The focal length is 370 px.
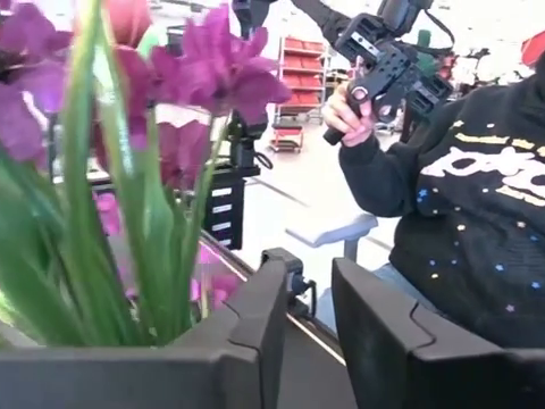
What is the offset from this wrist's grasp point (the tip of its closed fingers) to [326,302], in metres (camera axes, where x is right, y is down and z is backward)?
(0.083, 0.151, -0.528)

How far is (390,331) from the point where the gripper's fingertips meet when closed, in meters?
0.047

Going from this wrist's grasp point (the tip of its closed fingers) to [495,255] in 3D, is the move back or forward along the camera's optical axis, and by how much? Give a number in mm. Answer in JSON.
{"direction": "forward", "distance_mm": 493}

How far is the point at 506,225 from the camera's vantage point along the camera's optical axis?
608 mm

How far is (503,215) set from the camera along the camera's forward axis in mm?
611

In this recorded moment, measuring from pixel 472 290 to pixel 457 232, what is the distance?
10.5cm

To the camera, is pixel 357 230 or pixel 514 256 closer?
pixel 514 256

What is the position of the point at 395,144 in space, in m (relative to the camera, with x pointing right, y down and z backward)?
(0.256, -0.124, -0.760)

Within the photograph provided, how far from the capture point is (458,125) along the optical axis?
2.291 ft

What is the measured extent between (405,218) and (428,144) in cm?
15.8

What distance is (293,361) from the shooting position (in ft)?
1.082

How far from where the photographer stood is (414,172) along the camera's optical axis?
0.742 metres

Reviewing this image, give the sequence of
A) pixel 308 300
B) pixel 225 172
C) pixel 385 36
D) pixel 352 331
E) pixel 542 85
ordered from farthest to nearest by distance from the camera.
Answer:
pixel 225 172, pixel 542 85, pixel 385 36, pixel 308 300, pixel 352 331

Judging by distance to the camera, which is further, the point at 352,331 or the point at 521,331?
the point at 521,331

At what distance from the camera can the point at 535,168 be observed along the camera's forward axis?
601 millimetres

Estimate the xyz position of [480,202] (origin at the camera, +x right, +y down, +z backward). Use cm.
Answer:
(36.5, -0.3, -63.5)

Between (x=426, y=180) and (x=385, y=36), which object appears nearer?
(x=385, y=36)

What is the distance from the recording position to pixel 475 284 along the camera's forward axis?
0.609 metres

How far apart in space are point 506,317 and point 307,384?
16.94 inches

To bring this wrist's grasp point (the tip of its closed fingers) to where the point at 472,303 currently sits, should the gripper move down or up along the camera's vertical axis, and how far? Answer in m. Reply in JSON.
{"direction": "down", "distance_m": 0.146}

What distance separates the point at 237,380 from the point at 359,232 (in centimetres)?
76.6

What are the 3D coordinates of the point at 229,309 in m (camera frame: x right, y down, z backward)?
(-0.008, 0.020, -0.071)

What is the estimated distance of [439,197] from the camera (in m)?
0.688

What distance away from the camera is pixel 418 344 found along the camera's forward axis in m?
0.058

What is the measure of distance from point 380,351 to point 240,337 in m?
0.027

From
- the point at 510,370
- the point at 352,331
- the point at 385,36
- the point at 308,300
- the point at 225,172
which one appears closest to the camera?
the point at 510,370

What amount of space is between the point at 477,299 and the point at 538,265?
0.107 m
